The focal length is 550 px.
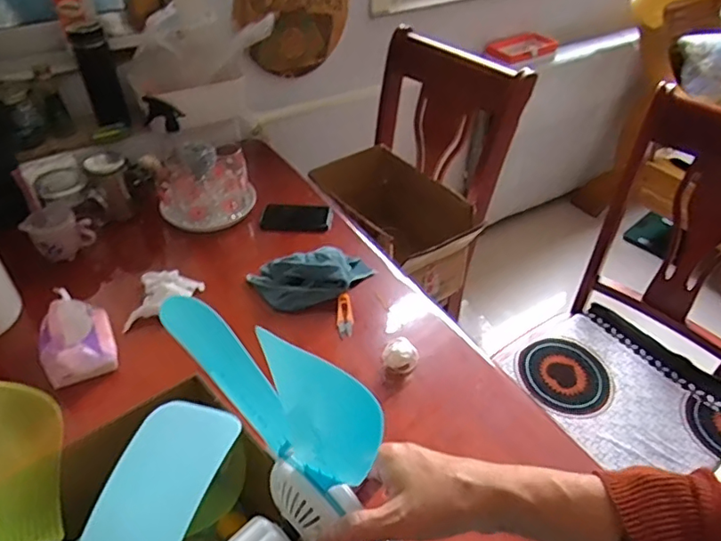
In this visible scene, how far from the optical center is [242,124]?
137.6cm

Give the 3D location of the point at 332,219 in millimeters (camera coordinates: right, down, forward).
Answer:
(-57, -104, 1115)

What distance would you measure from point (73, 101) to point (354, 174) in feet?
2.088

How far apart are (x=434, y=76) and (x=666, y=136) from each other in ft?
1.658

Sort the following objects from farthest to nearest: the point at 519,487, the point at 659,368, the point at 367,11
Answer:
1. the point at 367,11
2. the point at 659,368
3. the point at 519,487

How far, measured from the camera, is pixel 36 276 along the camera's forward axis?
103.0 centimetres

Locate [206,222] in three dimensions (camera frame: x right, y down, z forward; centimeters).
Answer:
(-29.4, -9.1, 105.7)

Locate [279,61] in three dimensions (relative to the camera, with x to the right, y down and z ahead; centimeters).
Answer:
(-20.5, -53.0, 140.1)

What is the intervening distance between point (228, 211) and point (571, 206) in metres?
1.719

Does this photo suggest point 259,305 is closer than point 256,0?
Yes

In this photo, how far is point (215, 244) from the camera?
1.094 m

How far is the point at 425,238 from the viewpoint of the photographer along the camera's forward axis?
1304mm

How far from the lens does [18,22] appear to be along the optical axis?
1137mm

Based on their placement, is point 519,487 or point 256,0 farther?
point 256,0

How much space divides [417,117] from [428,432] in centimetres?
84.2

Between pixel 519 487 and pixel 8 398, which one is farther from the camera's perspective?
pixel 8 398

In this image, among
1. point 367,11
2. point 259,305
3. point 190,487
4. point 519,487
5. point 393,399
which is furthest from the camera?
point 367,11

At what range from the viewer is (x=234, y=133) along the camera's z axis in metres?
1.334

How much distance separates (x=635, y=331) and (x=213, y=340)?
1.094m

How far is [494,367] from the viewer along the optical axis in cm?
83.4

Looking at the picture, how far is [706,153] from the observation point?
42.26 inches

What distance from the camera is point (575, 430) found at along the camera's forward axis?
3.438 ft

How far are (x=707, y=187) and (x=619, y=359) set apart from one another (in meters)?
0.391
